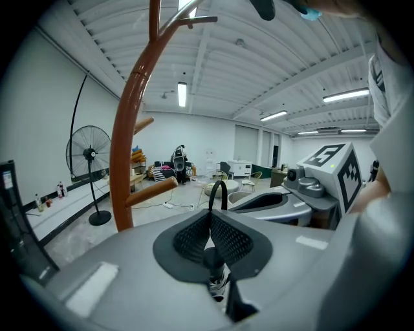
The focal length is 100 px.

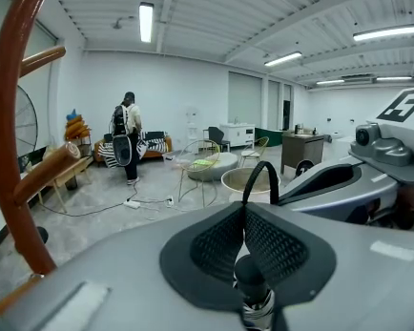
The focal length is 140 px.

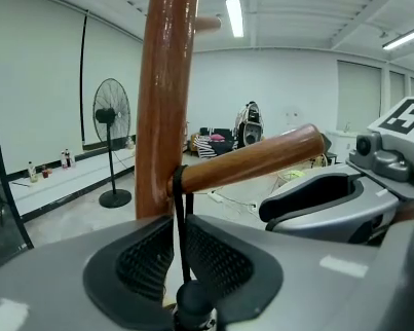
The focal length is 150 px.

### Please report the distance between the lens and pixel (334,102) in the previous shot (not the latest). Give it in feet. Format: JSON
{"value_ft": 12.5}

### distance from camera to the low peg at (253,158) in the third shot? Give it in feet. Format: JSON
{"value_ft": 0.3}

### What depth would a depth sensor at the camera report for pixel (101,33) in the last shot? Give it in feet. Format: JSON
{"value_ft": 4.6}

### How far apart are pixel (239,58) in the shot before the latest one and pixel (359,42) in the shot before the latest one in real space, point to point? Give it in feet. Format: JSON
{"value_ft": 10.4}

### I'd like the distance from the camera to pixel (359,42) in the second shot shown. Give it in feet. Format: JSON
{"value_ft": 3.9}

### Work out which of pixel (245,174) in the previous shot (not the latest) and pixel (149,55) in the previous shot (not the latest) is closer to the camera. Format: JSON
{"value": "pixel (245,174) in the previous shot (not the latest)"}

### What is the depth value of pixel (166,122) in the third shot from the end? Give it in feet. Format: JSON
{"value_ft": 11.1}

